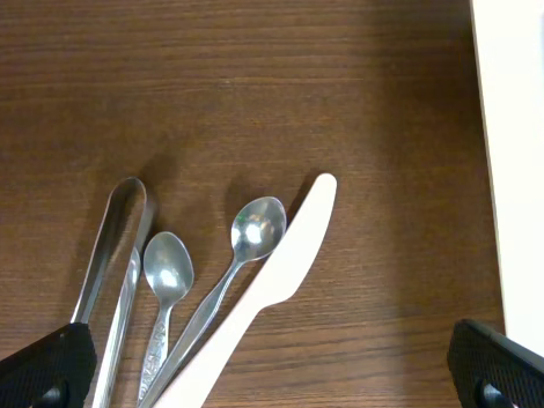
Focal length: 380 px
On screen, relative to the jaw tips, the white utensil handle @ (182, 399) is lower.
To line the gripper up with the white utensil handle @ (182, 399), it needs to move 1.9 inches left.
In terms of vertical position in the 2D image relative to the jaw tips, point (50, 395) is further down.
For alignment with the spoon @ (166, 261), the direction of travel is left.
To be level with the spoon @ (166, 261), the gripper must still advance 3.6 inches.
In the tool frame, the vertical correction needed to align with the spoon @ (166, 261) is 1.5 inches down.
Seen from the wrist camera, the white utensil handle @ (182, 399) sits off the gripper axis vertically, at 4.3 inches down.
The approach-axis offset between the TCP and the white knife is 3.9 inches.
